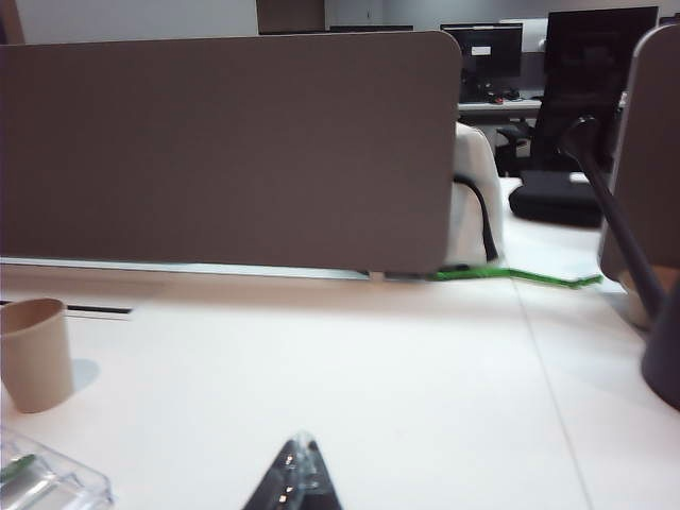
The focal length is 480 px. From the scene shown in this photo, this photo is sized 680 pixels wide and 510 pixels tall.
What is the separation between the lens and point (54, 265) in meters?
0.813

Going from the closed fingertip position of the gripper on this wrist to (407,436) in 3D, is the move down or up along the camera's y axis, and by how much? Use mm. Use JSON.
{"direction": "down", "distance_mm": 123}

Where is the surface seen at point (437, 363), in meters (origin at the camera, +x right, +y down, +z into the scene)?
(0.099, 0.120, 0.525)

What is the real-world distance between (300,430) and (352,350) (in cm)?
13.7

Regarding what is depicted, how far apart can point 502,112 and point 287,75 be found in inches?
120.23

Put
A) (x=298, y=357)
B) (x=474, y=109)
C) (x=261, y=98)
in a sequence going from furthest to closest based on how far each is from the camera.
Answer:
(x=474, y=109), (x=261, y=98), (x=298, y=357)

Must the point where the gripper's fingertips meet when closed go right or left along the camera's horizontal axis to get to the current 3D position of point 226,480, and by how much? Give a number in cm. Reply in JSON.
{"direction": "left", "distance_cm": 8.6}

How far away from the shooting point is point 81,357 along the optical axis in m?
0.553

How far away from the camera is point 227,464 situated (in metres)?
0.400

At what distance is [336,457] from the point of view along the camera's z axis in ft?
1.324

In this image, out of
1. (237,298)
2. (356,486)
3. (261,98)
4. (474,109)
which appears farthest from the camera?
(474,109)

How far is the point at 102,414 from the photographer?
46.1 centimetres

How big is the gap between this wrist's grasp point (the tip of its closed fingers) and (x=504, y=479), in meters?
0.343

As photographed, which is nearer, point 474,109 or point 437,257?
point 437,257

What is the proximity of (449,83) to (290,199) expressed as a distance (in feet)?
0.860

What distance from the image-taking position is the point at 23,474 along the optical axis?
1.285 ft

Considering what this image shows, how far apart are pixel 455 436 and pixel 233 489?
0.625 feet

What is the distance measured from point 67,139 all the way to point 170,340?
1.161 feet

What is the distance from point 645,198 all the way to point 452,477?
0.448 metres

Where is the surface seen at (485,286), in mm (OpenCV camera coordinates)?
(202, 48, 702)

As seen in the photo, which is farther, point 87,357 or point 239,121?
point 239,121

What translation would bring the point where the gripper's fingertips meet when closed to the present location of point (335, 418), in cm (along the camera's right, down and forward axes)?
(-0.1, 11.5, 35.3)

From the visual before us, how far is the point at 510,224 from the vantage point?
0.959 m

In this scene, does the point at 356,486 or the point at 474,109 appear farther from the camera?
the point at 474,109

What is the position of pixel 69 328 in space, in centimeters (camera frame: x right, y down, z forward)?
(-35.1, 9.6, 61.6)

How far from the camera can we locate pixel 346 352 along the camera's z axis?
0.549 m

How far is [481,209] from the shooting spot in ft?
2.371
